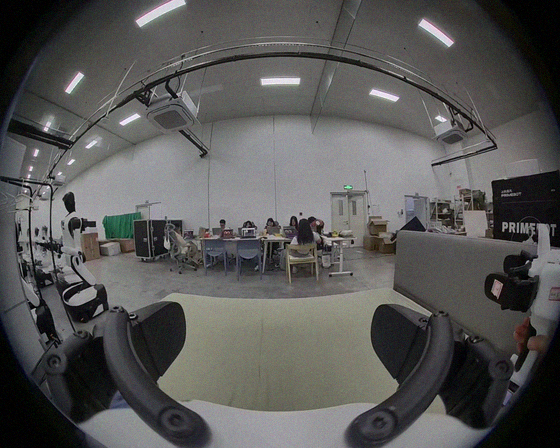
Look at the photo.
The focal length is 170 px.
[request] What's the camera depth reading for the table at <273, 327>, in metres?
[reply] 0.86 m.
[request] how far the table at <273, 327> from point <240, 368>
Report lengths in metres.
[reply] 0.37 m.
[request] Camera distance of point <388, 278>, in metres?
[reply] 2.61 m.
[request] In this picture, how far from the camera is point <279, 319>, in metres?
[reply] 0.95 m.
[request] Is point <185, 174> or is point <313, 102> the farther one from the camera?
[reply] Point <185, 174>.
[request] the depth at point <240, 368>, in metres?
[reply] 0.52 m.
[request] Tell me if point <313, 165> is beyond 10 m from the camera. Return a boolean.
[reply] False
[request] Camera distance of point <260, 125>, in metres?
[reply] 5.99 m.
